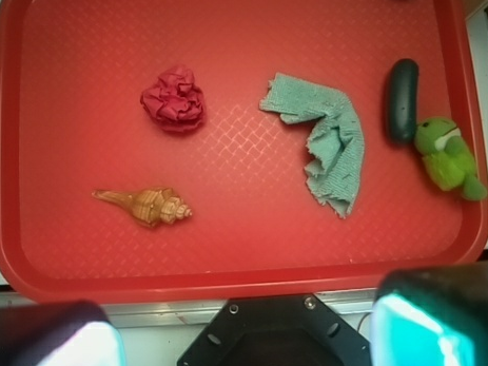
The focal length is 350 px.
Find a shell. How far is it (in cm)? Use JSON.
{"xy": [147, 206], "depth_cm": 25.9}
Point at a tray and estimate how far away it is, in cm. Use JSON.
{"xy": [90, 46], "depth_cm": 29.0}
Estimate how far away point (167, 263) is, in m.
0.282
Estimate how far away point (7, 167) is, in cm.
27.4
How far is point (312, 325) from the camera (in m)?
0.264
